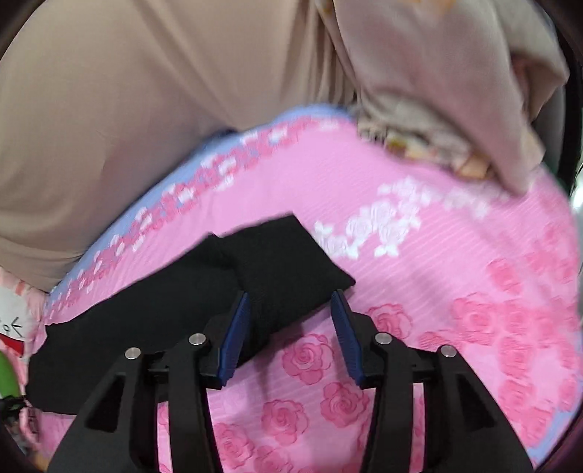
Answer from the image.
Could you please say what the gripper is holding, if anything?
Nothing appears gripped; its fingers are open.
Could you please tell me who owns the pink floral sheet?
I'm sorry, but I can't tell who owns it from the photo.
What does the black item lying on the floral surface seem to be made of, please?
It seems to be fabric.
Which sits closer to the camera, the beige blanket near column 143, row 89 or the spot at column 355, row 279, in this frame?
The spot at column 355, row 279
